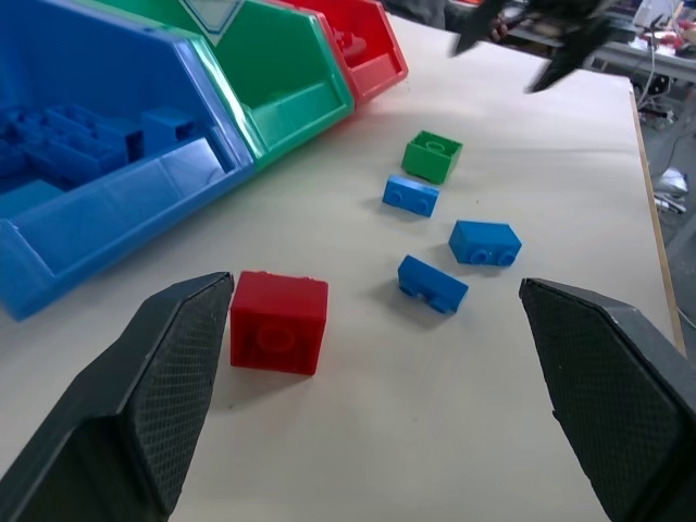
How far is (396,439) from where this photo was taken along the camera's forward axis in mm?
138

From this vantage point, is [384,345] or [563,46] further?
[563,46]

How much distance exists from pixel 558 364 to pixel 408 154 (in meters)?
0.224

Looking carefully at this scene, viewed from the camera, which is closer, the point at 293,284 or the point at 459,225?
the point at 293,284

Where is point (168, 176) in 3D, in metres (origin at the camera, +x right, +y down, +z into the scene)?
(-0.072, -0.035, 0.172)

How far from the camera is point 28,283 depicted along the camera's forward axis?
127mm

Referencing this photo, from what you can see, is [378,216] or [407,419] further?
[378,216]

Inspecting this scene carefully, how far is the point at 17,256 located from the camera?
0.126 metres

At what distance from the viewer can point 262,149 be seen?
22.0cm

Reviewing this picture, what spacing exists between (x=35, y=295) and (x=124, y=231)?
0.117 ft

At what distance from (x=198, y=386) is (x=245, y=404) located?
0.068 meters

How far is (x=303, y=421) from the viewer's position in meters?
0.140

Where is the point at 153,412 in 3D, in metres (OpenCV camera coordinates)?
(-0.028, 0.022, 0.062)

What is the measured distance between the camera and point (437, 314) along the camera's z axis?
0.624ft

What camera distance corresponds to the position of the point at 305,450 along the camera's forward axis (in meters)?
0.131

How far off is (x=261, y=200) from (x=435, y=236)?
0.099 m

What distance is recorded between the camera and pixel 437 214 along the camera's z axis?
0.854ft
